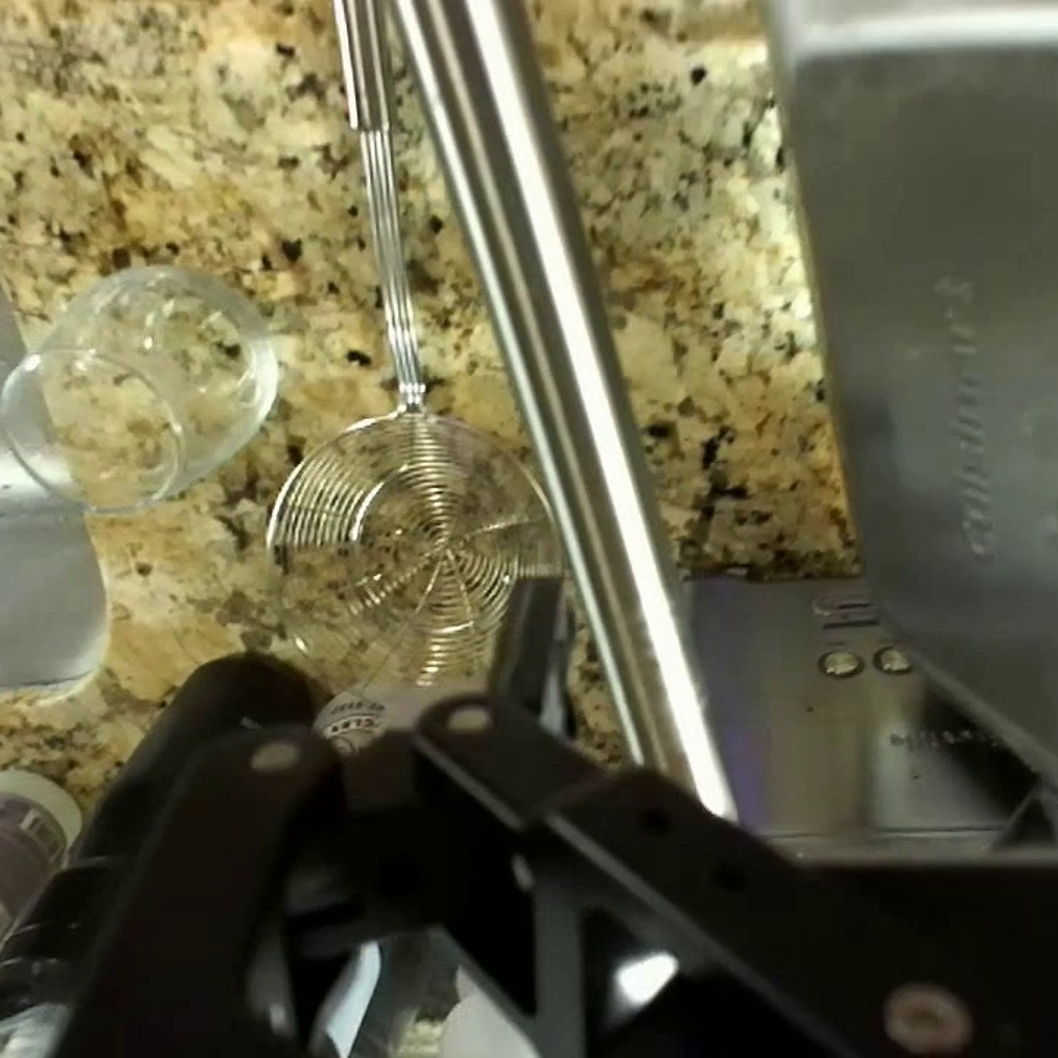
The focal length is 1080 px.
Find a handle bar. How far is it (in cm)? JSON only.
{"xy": [560, 369], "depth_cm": 16.1}
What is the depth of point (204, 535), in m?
0.552
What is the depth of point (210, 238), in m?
0.475
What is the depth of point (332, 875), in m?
0.108
